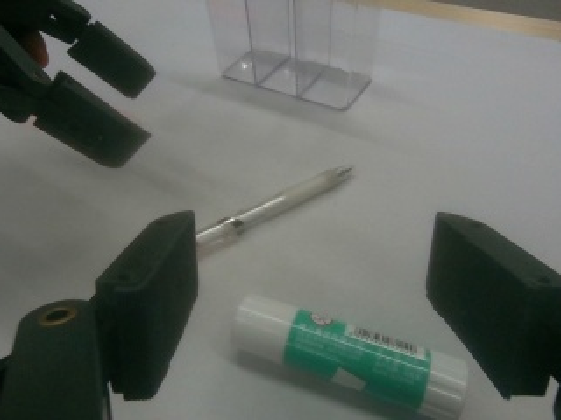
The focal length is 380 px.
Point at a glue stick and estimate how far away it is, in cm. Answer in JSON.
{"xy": [414, 377], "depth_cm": 14.5}
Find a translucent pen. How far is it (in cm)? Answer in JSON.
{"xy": [225, 230], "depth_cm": 22.5}
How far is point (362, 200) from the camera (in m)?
0.24
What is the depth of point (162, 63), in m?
0.37
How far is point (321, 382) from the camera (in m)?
0.17
